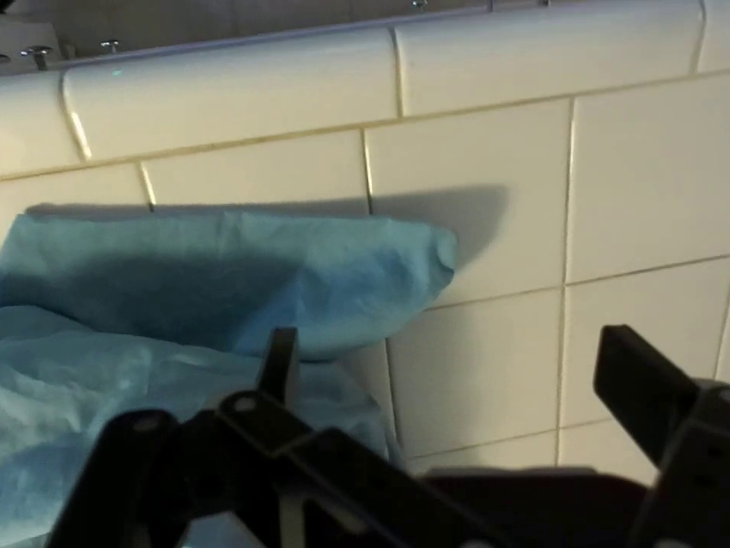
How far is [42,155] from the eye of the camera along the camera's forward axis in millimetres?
262

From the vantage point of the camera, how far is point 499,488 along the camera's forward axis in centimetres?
9.4

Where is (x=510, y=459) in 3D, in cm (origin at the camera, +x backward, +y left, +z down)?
(-39.3, -10.2, 13.0)

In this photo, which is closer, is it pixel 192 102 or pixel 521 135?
pixel 192 102

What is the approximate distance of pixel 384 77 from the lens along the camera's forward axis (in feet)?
0.895

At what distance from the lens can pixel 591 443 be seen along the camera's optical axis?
15.75 inches

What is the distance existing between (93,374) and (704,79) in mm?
339

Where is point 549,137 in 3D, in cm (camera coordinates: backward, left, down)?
(-29.9, -9.7, -7.2)

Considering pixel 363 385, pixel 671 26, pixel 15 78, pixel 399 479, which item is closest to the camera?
pixel 399 479

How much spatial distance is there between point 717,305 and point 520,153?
0.179m

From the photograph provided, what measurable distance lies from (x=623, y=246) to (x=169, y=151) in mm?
261

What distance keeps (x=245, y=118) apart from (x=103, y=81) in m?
0.066

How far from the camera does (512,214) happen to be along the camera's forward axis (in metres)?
0.315

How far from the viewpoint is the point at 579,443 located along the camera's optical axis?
0.398 m

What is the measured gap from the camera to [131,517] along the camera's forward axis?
0.083 meters

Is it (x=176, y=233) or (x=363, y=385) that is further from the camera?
(x=363, y=385)

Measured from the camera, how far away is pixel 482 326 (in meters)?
0.343

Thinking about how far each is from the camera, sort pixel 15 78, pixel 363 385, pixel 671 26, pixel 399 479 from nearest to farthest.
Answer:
pixel 399 479 → pixel 15 78 → pixel 671 26 → pixel 363 385

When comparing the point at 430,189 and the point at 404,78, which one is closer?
the point at 404,78

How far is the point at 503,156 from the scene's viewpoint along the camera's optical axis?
30.0cm

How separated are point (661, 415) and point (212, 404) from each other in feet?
0.599

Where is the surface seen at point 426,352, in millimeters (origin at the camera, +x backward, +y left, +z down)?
(-345, -38, 49)

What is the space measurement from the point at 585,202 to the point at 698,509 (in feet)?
0.863
